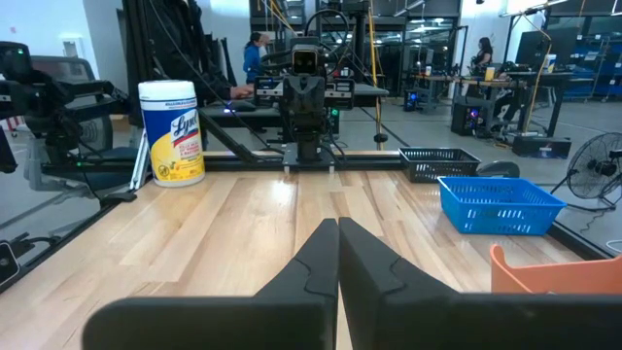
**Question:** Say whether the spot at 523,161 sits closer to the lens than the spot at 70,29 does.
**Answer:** Yes

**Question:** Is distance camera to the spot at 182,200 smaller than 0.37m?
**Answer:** No

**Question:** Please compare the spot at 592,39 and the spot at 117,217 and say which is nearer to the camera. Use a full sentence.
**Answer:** In the comparison between the spot at 592,39 and the spot at 117,217, the closer to the camera is the spot at 117,217.

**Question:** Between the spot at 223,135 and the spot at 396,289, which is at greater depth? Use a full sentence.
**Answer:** Of the spot at 223,135 and the spot at 396,289, the one sitting further away is the spot at 223,135.

